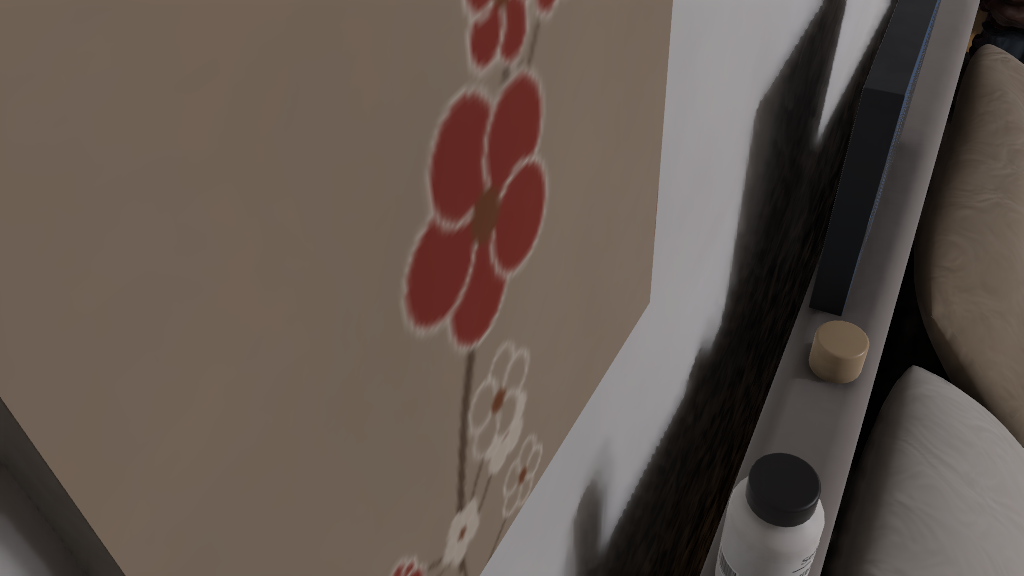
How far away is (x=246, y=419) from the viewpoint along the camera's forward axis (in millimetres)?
217

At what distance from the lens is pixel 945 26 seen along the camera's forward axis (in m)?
1.19

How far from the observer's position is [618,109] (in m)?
0.38

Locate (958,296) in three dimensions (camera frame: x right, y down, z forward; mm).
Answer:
(500, 10, 1025)

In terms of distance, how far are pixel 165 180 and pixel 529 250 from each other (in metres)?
0.18

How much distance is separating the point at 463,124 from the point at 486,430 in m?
0.14

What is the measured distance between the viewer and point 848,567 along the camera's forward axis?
774 mm

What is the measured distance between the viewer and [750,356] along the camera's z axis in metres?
1.16

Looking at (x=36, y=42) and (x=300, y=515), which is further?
(x=300, y=515)

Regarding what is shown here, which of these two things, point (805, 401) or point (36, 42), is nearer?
point (36, 42)

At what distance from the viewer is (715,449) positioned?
3.741ft

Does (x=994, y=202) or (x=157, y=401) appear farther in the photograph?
(x=994, y=202)

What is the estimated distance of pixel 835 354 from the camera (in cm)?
75.9

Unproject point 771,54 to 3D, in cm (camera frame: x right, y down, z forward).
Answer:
(20.1, -18.1, 70.9)

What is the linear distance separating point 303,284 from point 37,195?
7.8 cm

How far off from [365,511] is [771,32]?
1.749 feet

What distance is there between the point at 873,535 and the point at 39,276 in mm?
775

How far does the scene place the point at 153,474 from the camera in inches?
7.63

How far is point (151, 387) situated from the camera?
18.5cm

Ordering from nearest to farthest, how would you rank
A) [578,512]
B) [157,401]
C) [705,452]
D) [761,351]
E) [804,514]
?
[157,401]
[804,514]
[578,512]
[705,452]
[761,351]

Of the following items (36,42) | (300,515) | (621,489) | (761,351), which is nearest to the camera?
(36,42)

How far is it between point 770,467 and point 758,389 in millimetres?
803

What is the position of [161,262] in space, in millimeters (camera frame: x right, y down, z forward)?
(-68, -5, 177)
